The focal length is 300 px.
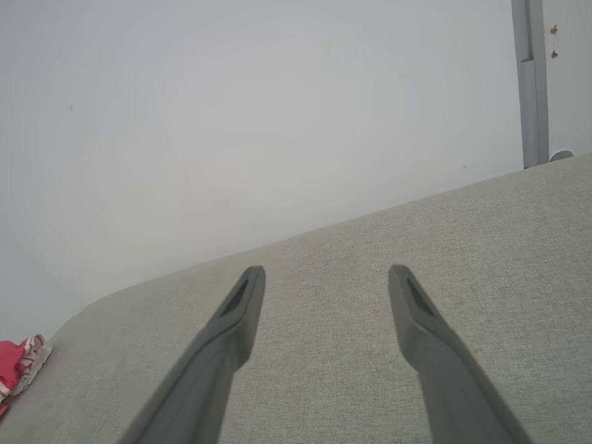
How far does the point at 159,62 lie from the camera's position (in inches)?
21.10

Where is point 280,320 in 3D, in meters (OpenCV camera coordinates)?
(-0.016, 0.108, 0.340)

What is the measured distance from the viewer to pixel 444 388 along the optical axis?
0.065m

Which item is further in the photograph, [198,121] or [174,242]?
[174,242]

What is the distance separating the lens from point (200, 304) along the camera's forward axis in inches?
17.46

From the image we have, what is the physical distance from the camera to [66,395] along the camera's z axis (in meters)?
0.421

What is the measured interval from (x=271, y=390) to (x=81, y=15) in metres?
0.640

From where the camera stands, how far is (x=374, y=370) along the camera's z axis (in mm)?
246

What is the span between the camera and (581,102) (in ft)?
1.698

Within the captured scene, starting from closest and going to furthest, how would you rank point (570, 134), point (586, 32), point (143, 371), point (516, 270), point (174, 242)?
point (516, 270)
point (143, 371)
point (586, 32)
point (570, 134)
point (174, 242)

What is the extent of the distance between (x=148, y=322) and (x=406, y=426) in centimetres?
39.8

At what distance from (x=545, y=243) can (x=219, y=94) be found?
0.523m

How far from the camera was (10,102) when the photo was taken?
60.9 cm

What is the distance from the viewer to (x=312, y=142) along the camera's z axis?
57.1 centimetres

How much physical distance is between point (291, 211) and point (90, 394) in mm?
428

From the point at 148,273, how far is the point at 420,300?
32.16 inches

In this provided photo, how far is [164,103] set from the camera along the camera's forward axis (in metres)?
0.571

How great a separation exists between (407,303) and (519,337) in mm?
195

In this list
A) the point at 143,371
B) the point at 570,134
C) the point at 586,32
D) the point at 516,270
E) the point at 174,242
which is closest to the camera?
the point at 516,270

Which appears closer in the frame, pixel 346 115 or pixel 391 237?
pixel 391 237

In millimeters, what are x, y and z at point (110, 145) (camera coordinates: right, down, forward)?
(-365, -150, 629)

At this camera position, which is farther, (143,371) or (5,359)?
(5,359)

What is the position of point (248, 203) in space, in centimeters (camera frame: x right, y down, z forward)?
(-9.9, -3.8, 65.6)
